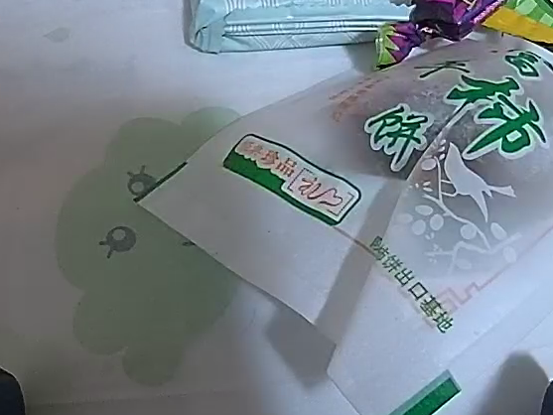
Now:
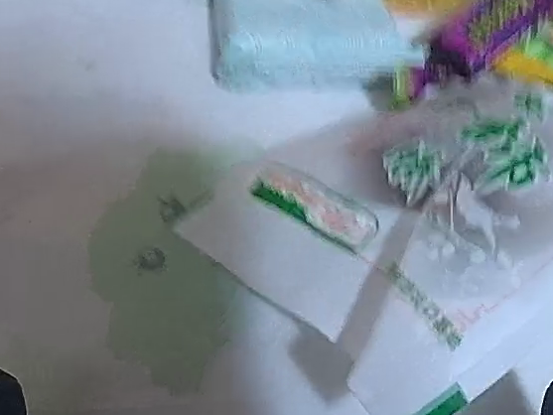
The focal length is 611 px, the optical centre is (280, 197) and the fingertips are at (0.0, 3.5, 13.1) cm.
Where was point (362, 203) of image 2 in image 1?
[344, 172]
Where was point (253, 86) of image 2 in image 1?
[228, 51]
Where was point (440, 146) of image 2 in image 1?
[426, 110]
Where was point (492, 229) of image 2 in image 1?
[484, 199]
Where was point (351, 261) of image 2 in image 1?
[332, 236]
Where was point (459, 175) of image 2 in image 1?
[447, 142]
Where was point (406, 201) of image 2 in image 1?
[390, 169]
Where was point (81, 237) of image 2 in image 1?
[50, 217]
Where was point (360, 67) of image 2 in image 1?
[342, 26]
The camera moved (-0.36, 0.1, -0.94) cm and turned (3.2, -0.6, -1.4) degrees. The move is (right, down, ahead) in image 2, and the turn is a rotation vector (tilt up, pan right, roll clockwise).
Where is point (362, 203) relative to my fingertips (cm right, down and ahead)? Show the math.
Same point in image 1: (344, 172)
Lens distortion: too large to triangulate
Depth ≈ 12.8 cm
Right of the camera = (x − centre x) × depth / focal length = (362 − 280) × 12.8 / 611 = 1.7 cm
Down from the camera = (y − centre y) × depth / focal length = (203 − 197) × 12.8 / 611 = 0.1 cm
From the fingertips = (right, down, depth) − fingertips = (1.7, 0.1, 12.8) − (0.0, 3.5, 13.1) = (1.7, -3.4, -0.3) cm
Between the fingers? no
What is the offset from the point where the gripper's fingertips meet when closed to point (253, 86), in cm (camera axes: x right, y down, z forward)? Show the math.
Same point in image 1: (228, 51)
Lens distortion: small
Corrected for the turn = (228, 51) rotated by (-3.2, 0.6, 1.4) degrees = (238, 86)
Shift in x = 238 − 253 = -15 px
Pixels from centre = 238 − 280 = -42 px
Depth = (focal length × move right − pixels from centre × move ahead) / shift = (611 × (-0.36) − (-42) × (-0.94)) / (-15) = (-219.96 − 39.48) / (-15) = -259.44 / (-15) = 17.3 cm
Right of the camera = (x − centre x) × depth / focal length = (253 − 280) × 17.3 / 611 = -0.8 cm
Down from the camera = (y − centre y) × depth / focal length = (86 − 197) × 17.3 / 611 = -3.1 cm
From the fingertips = (right, down, depth) − fingertips = (-0.8, -3.1, 17.3) − (0.0, 3.5, 13.1) = (-0.8, -6.6, 4.2) cm
Between the fingers? no
